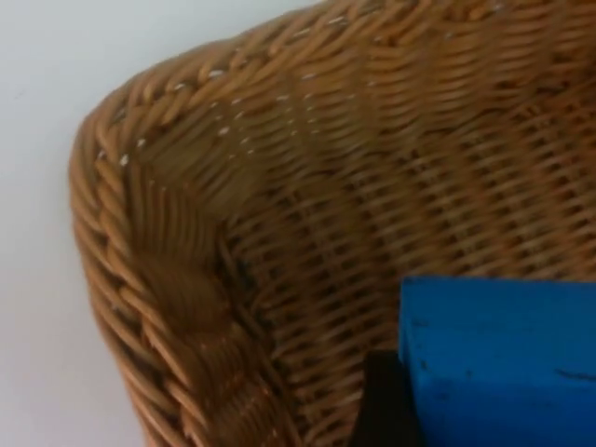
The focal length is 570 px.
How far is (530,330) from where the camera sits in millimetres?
104

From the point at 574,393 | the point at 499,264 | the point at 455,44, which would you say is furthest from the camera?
the point at 499,264

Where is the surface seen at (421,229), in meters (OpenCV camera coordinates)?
(0.043, -0.002, 0.204)

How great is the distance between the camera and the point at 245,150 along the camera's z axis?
18.2 cm

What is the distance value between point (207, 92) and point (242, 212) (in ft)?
0.175

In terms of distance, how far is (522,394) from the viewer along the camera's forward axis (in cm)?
8.8

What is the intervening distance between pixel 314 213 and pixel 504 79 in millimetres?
83

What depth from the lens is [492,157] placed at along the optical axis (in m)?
0.211

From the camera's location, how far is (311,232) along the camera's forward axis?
0.200 metres

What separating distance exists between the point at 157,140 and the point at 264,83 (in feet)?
0.110

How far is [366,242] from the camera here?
0.201 meters

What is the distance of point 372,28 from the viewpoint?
0.526 feet

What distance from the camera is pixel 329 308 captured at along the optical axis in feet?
0.641

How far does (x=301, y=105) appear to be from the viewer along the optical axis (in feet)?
0.574

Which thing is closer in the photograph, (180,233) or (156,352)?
(156,352)

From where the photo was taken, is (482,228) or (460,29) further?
(482,228)

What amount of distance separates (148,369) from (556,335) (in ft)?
0.292

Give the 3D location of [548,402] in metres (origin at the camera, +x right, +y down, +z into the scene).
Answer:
(0.037, 0.026, 0.087)

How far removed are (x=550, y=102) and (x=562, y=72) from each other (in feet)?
0.039

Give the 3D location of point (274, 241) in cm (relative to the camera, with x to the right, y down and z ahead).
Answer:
(-1.0, 0.3, 19.8)

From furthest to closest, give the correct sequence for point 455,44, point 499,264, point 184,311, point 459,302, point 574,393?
point 499,264, point 455,44, point 184,311, point 459,302, point 574,393

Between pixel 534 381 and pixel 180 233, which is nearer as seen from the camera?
pixel 534 381

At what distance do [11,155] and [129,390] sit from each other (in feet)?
0.383
